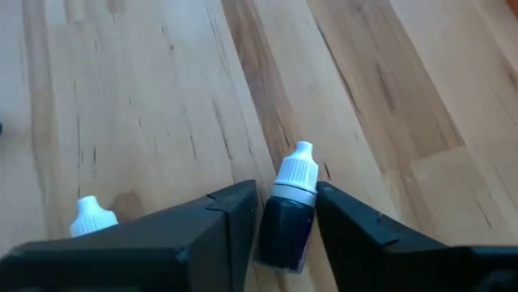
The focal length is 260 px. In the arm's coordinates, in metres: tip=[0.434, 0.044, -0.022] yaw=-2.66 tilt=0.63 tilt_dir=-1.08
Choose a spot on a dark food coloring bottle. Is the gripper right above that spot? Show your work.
Dark food coloring bottle: at (289, 206)
Going straight down, the gripper lands at: (289, 192)
Offset right in the picture ≈ -0.003 m
Offset up in the picture ≈ -0.008 m
Picture right, in the arm's axes = (cos(yaw), sin(yaw)) = (cos(-2.66), sin(-2.66)) = (-0.886, -0.463)
Picture up, in the arm's axes = (-sin(yaw), cos(yaw)) = (0.463, -0.886)
Move = offset right × picture right + offset up × picture up = -0.003 × (-0.886, -0.463) + (-0.008) × (0.463, -0.886) = (-0.001, 0.008) m
Goal = tip + move = (0.434, 0.044) + (-0.001, 0.008) = (0.433, 0.052) m
Length of the move = √((-0.001)² + 0.008²) = 0.008 m
Lined up (within 0.02 m)? 0.008 < 0.02, so yes
